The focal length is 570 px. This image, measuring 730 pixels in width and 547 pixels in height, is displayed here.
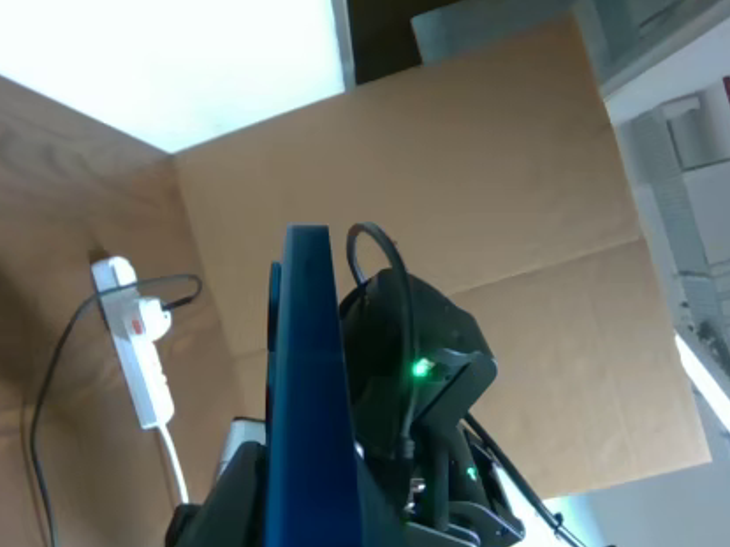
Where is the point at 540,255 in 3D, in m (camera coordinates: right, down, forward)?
(0.301, -0.030, 1.027)

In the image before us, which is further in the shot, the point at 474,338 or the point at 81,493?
the point at 81,493

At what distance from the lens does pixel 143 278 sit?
78.3 cm

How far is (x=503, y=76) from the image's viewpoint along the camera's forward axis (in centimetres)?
100.2

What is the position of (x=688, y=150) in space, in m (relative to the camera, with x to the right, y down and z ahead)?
(1.661, -0.637, 3.119)

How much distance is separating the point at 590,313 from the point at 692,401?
0.229 m

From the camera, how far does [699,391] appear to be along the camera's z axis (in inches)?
121.38

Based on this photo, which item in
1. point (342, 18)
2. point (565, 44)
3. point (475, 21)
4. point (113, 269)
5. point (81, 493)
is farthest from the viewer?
point (475, 21)

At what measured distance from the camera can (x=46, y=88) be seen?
636mm

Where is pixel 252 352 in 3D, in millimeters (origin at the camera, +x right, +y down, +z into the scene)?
(-216, 151, 1074)

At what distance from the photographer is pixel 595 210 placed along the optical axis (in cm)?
101.6

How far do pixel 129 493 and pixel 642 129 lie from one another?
3391 millimetres

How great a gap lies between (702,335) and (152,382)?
324.6 cm

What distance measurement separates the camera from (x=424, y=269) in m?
1.040

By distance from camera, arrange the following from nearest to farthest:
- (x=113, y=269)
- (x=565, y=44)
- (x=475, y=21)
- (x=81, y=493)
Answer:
1. (x=81, y=493)
2. (x=113, y=269)
3. (x=565, y=44)
4. (x=475, y=21)

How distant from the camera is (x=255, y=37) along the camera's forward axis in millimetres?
702

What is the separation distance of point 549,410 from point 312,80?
27.60 inches

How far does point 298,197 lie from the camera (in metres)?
1.042

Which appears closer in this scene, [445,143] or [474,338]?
[474,338]

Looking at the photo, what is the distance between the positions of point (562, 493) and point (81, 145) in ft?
3.191

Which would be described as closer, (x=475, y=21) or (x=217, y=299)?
(x=217, y=299)

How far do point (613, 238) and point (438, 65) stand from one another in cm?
42.0

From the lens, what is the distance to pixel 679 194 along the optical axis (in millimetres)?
3060
